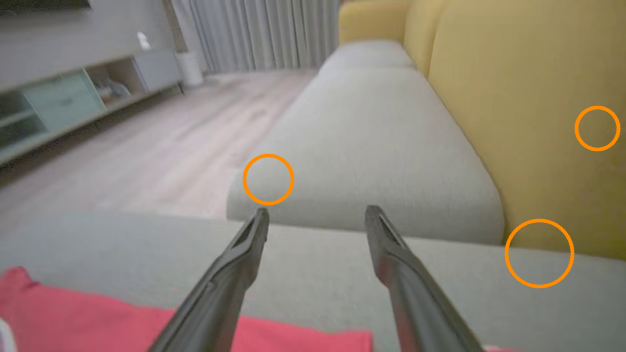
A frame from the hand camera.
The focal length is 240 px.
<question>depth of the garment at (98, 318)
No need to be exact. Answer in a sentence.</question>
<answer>The estimated depth of the garment at (98, 318) from the camera is 24 cm.</answer>
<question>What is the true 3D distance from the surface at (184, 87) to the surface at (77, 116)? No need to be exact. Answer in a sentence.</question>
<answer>Between the surface at (184, 87) and the surface at (77, 116), the distance is 145 cm.</answer>
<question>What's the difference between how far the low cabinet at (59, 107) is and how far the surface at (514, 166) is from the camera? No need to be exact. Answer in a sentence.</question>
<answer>Taking the surface at (514, 166) as the reference, the low cabinet at (59, 107) is farther away by 110 cm.</answer>
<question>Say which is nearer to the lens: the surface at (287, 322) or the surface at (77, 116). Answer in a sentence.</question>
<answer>When the surface at (287, 322) and the surface at (77, 116) are compared by distance to the camera, the closer is the surface at (287, 322).</answer>
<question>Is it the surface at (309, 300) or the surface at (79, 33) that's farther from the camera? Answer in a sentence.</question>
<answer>Between the surface at (309, 300) and the surface at (79, 33), the more distant from the lens is the surface at (79, 33).</answer>
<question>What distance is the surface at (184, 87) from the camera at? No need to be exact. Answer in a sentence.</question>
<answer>From the lens, the surface at (184, 87) is about 289 cm away.</answer>
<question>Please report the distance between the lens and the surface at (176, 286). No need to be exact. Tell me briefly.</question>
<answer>The depth of the surface at (176, 286) is 28 cm.</answer>
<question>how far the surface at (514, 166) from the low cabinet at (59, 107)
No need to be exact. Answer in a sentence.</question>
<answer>Between the surface at (514, 166) and the low cabinet at (59, 107), the distance is 243 cm.</answer>
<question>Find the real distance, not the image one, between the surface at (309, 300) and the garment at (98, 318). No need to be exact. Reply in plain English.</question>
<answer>Straight-line distance, the surface at (309, 300) to the garment at (98, 318): 22 cm.</answer>
